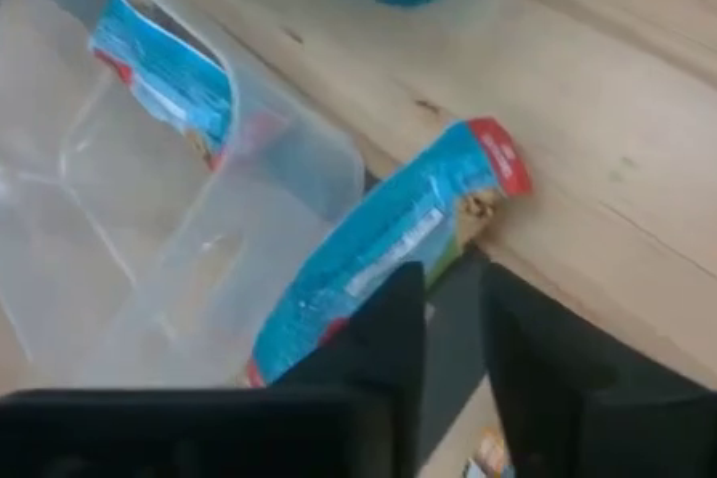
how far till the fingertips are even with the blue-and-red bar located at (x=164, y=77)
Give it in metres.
0.132 metres
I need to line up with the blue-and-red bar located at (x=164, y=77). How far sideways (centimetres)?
11.5 centimetres to the left
